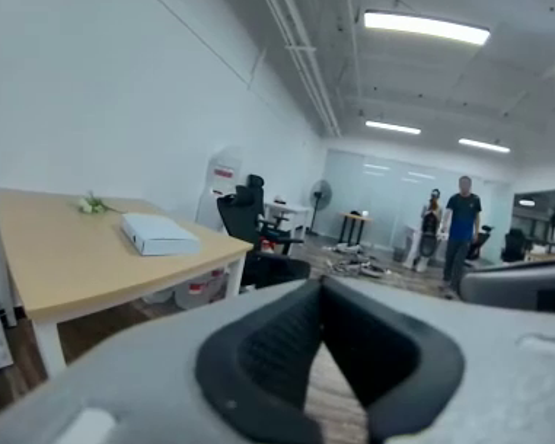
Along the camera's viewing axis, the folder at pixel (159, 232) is 34.3 in out.
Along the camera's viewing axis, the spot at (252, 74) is 87.9 in out.
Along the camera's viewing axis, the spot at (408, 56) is 98.7 in out.
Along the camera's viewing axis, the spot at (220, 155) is 82.3 in out.
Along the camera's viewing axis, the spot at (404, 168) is 178.6 in out.
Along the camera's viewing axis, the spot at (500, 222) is 148.7 in out.
